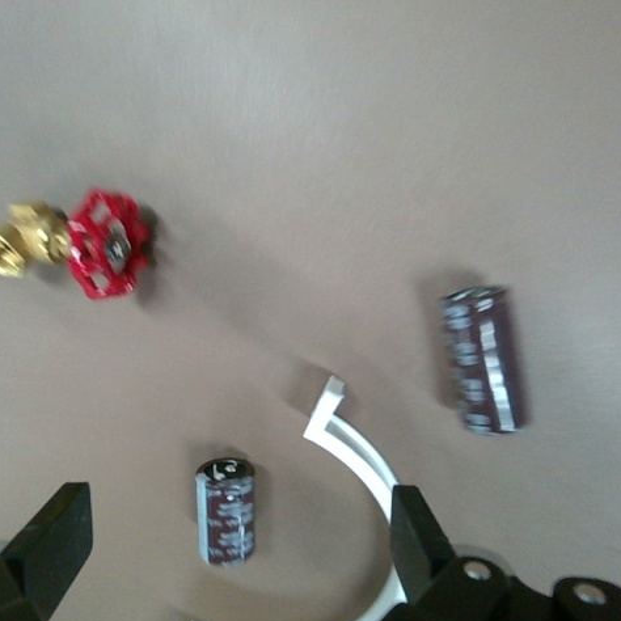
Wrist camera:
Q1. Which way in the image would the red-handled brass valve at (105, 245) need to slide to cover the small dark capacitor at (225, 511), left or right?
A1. right

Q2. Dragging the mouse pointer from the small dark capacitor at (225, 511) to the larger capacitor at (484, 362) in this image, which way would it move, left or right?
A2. right

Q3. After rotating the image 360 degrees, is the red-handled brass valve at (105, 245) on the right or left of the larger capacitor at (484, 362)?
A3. left

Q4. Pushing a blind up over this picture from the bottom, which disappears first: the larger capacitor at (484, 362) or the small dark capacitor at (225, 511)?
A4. the small dark capacitor

